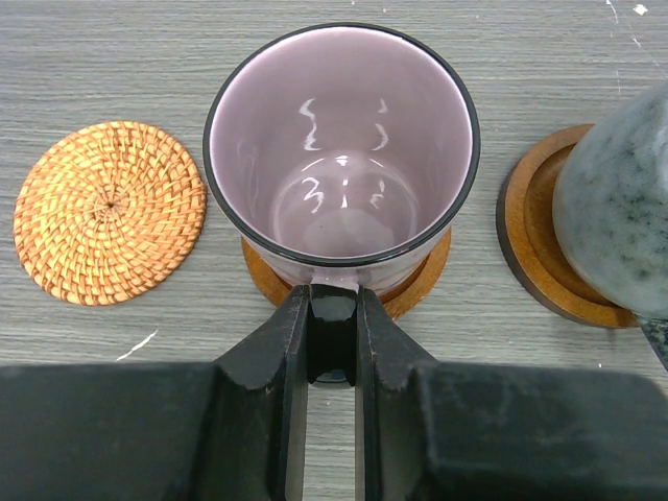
* **the spot at pixel (372, 125) distance to camera (cm):** 17.3
* **depth to the spot at pixel (103, 133) (cm):** 23.5
* **depth diff the spot at pixel (564, 20) - the spot at pixel (89, 323) (cm):** 3.7
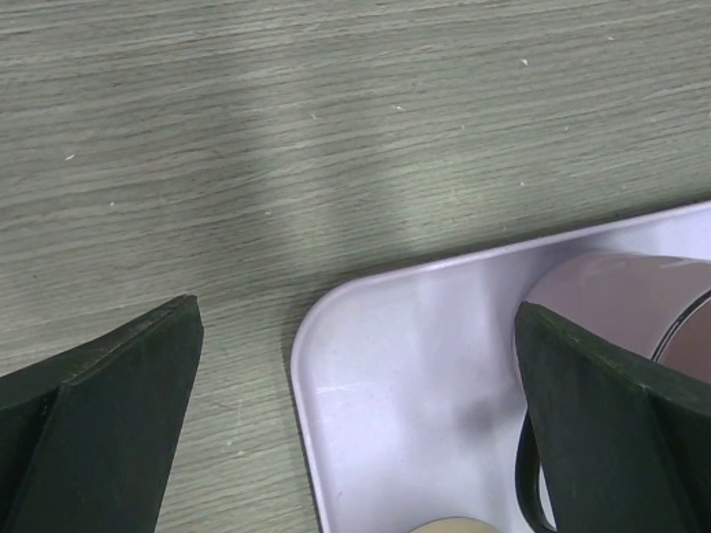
* **the spot at pixel (133, 171) distance to camera (cm):** 20.2
* **depth to the spot at pixel (273, 347) (cm):** 22.3
* **depth diff the spot at pixel (56, 270) - the spot at pixel (52, 378) (cm):** 11.3
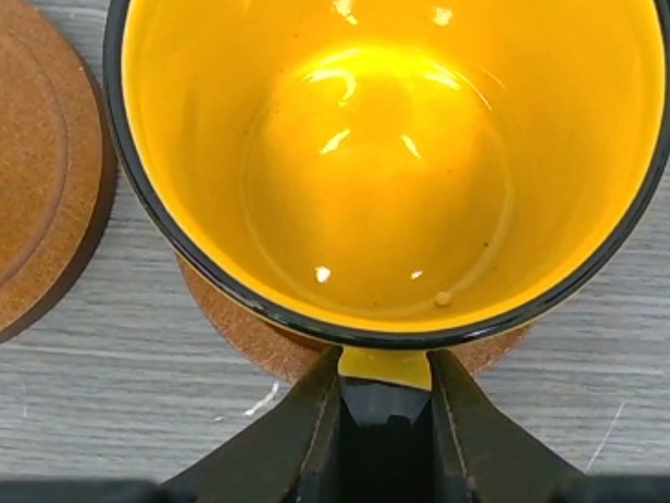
* **the spot at pixel (393, 410) distance to camera (cm):** 10.5
* **depth to the spot at pixel (446, 191) (cm):** 15.1
